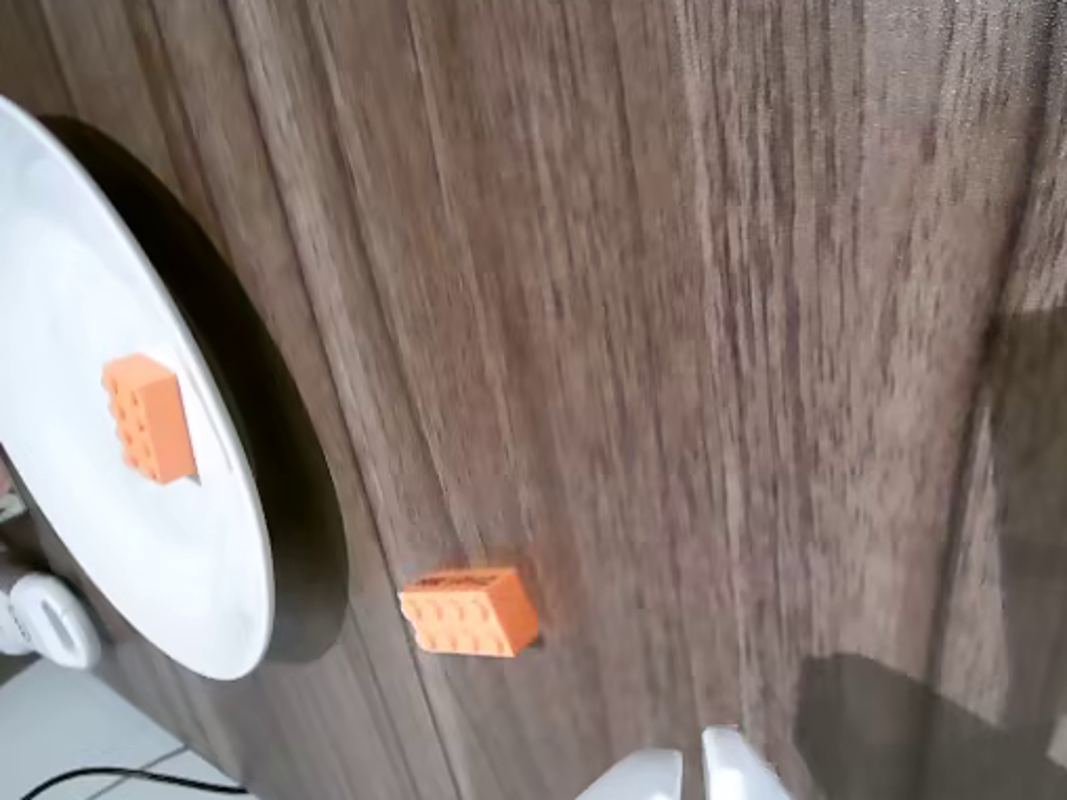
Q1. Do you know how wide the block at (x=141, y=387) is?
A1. About 2.1 cm

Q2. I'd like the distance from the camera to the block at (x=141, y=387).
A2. About 20.1 cm

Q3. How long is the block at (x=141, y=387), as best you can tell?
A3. About 3.7 cm

